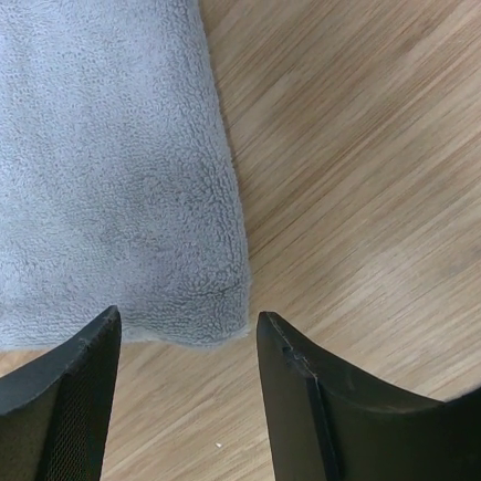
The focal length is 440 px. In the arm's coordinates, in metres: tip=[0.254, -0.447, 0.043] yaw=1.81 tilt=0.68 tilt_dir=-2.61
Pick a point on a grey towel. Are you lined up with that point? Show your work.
Grey towel: at (42, 179)
Spot straight below the gripper: (201, 308)
Offset right in the picture ≈ -0.062 m
Offset up in the picture ≈ 0.046 m
Picture right, in the arm's axes = (cos(yaw), sin(yaw)) = (cos(1.81), sin(1.81)) = (-0.237, 0.972)
Picture up, in the arm's axes = (-sin(yaw), cos(yaw)) = (-0.972, -0.237)
Move = offset right × picture right + offset up × picture up = -0.062 × (-0.237, 0.972) + 0.046 × (-0.972, -0.237) = (-0.030, -0.071) m
Goal = tip + move = (0.254, -0.447) + (-0.030, -0.071) = (0.224, -0.518) m
Distance to move = √((-0.030)² + (-0.071)²) = 0.077 m
Lined up (within 0.02 m)? 0.077 ≥ 0.02, so no
